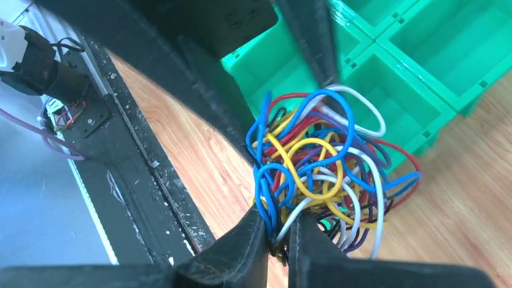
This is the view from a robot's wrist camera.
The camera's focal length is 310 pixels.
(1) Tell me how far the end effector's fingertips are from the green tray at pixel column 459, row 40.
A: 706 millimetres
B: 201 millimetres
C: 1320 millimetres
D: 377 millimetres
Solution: D
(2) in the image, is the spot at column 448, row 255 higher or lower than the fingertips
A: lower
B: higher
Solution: A
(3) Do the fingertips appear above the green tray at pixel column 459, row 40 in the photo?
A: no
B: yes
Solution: A
